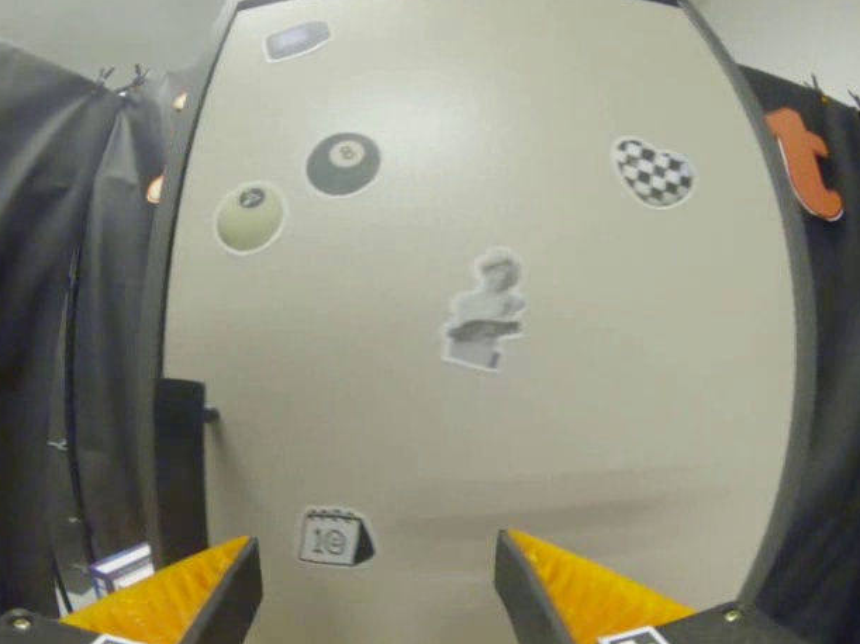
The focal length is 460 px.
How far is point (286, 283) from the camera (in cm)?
25.2
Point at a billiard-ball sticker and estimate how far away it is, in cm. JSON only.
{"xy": [342, 163], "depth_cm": 24.3}
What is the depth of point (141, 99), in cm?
80.1
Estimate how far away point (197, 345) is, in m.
0.273
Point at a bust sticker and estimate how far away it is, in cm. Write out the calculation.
Position in the image: (486, 311)
Opposite edges: (453, 299), (524, 321)
Apparent size = sqrt((524 - 453)**2 + (321 - 299)**2) = 74 px
True size ~ 3.6 cm
Depth = focal length * true size / apparent size = 460 * 3.6 / 74 = 22.4 cm
